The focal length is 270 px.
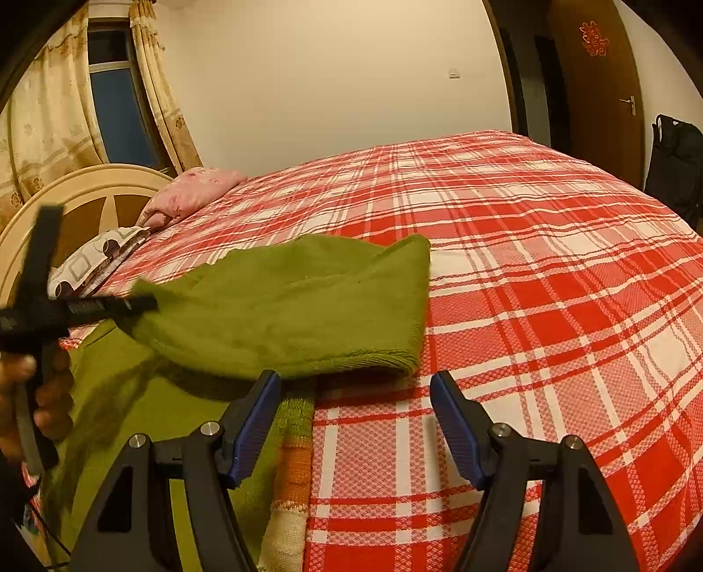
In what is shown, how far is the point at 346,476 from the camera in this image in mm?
113

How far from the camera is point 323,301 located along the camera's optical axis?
19.7 centimetres

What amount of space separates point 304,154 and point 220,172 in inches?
31.77

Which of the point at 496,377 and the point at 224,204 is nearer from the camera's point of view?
the point at 496,377

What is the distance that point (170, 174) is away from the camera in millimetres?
1335

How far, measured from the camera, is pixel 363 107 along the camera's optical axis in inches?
63.46

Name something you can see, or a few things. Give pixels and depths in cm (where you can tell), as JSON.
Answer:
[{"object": "cream headboard", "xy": [88, 194]}, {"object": "patterned pillow", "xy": [92, 260]}, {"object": "pink pillow", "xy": [193, 194], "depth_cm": 98.9}]

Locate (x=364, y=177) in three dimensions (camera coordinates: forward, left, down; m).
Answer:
(0.564, -0.023, -0.283)

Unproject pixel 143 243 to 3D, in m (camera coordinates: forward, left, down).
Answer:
(0.839, 0.868, -0.245)

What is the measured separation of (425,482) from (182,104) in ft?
7.697

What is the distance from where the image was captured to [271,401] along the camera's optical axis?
0.101 metres

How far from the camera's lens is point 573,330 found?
5.48 inches

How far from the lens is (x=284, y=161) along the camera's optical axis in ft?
5.995

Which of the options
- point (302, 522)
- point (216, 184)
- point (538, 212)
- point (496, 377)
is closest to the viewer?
point (302, 522)

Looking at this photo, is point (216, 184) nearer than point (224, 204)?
No

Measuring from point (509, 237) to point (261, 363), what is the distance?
26.5 cm

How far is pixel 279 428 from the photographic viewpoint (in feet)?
0.439

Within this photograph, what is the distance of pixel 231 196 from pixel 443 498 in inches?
44.46
